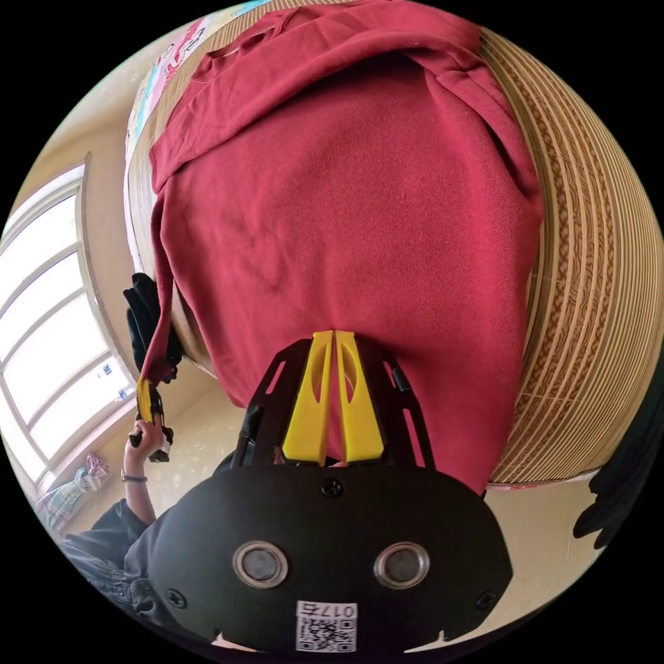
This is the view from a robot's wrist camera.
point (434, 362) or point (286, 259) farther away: point (286, 259)
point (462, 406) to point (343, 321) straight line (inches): 4.4
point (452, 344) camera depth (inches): 4.2
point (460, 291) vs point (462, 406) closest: point (460, 291)
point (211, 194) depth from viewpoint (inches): 5.8
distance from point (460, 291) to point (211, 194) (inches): 9.7
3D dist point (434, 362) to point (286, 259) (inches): 5.3
